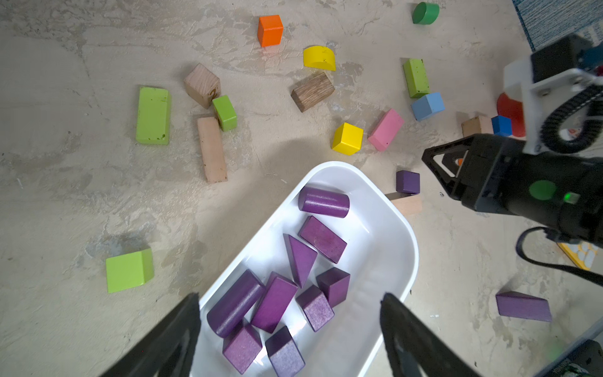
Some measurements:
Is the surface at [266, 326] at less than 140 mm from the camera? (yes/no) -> no
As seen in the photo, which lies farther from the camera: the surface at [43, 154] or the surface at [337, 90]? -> the surface at [337, 90]
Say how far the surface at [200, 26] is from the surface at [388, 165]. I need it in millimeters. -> 323 mm
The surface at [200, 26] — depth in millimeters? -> 284 mm
